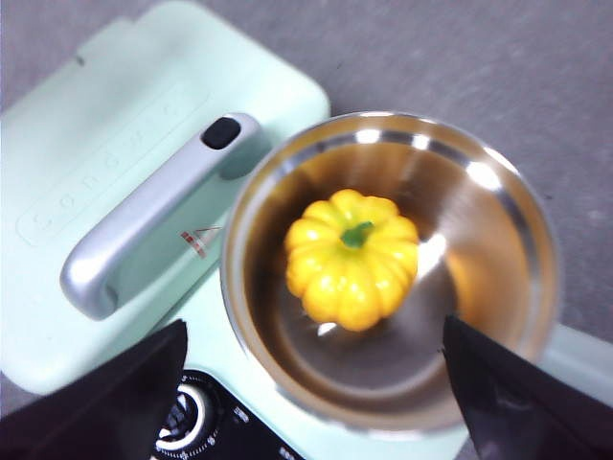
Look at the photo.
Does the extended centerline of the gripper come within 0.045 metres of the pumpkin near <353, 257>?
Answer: Yes.
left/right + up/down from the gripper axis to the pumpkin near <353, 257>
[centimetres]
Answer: To center the pumpkin near <353, 257> on the tool axis, the gripper moves 2.1 centimetres to the right and 2.8 centimetres down.
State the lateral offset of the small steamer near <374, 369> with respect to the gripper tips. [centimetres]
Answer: 3.4 centimetres to the right to line up with the small steamer near <374, 369>.
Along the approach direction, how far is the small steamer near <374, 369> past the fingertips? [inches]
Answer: About 3.9 inches.
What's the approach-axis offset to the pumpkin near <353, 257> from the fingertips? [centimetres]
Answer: Around 10.9 centimetres to go.
